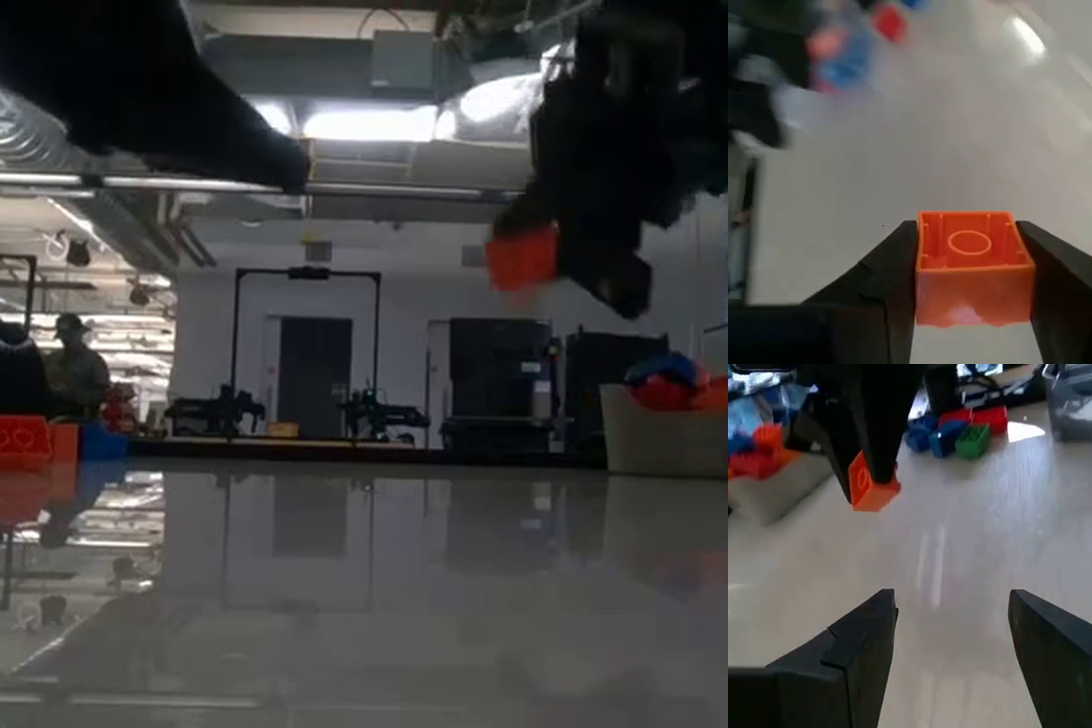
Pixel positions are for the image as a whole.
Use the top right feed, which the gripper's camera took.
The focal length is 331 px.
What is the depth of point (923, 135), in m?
0.333
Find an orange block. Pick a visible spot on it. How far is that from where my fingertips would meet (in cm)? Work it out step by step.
Where the fingertips would meet: pixel (961, 237), depth ≈ 10.9 cm
Orange block: pixel (972, 265), depth ≈ 9.2 cm
Ahead = object depth - fingertip depth = 9.2 - 10.9 = -1.7 cm
Right of the fingertips ≈ 0.1 cm
Down from the fingertips ≈ 0.5 cm
Straight-line distance = √(ahead² + right² + down²) = √((-1.7)² + 0.1² + 0.5²) = 1.8 cm
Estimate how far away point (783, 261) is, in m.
0.388
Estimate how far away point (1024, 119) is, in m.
0.270
